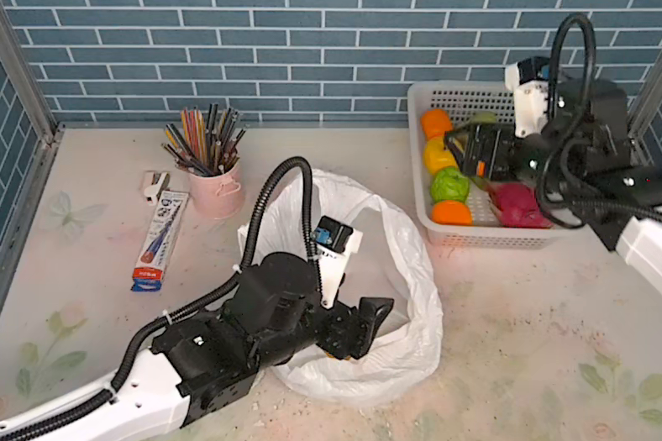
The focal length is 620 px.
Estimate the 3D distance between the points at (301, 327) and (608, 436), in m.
0.52
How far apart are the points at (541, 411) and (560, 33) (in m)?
0.54
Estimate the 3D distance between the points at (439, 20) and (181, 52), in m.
0.47
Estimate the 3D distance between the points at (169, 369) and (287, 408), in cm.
38.6
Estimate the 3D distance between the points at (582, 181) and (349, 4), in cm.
58.3
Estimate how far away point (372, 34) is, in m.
1.10
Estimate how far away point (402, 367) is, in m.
0.83
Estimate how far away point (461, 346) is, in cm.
94.2
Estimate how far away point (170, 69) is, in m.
1.17
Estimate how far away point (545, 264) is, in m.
1.03
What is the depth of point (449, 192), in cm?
106.0
